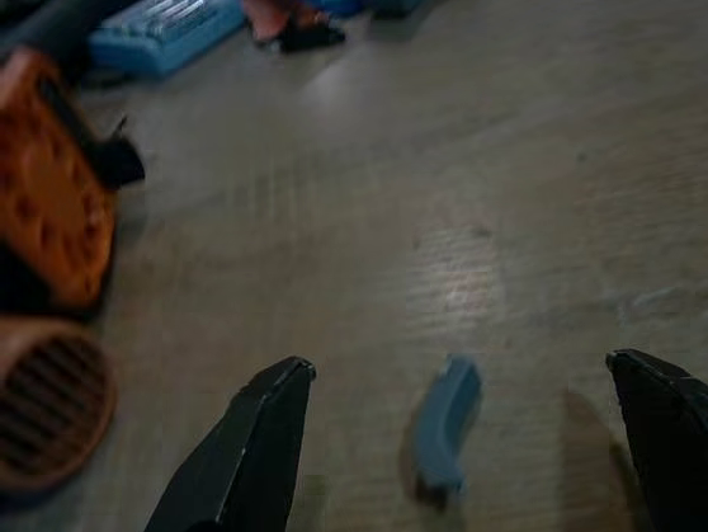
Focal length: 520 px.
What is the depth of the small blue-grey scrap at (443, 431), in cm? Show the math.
Actual span: about 3.6 cm
Edge pixels: (434, 490), (457, 356)
Span in the image = sqrt((457 - 434)^2 + (490 - 356)^2) = 136 px
Distance = focal length * actual span / span in the image = 520 * 3.6 / 136 = 13.8 cm
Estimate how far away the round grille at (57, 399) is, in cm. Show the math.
Actual span: about 3.9 cm
Edge pixels: (57, 321), (57, 483)
Span in the image = 483 - 321 = 162 px
Distance = focal length * actual span / span in the image = 520 * 3.9 / 162 = 12.5 cm
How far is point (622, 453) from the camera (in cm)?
11.9
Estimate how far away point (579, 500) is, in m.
0.11
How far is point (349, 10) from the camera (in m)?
0.33
